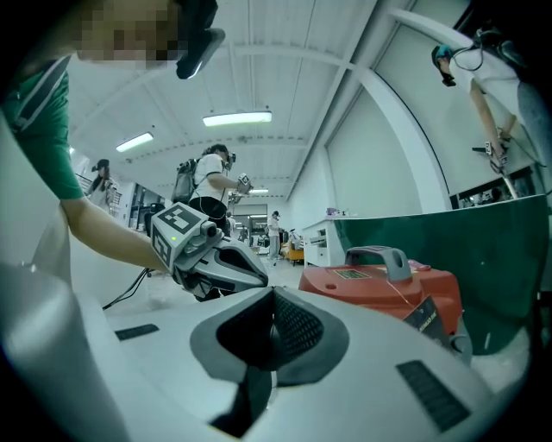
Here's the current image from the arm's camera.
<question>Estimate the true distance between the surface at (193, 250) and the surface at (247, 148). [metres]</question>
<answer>3.50</answer>
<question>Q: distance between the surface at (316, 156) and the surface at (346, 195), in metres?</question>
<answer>1.32</answer>
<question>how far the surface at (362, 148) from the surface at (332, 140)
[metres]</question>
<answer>0.99</answer>
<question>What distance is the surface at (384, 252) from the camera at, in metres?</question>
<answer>0.14</answer>
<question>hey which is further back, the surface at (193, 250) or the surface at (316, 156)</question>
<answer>surface at (316, 156)</answer>
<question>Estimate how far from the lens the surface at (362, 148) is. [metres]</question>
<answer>1.47</answer>
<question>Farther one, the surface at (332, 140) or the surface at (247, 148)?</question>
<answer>surface at (247, 148)</answer>
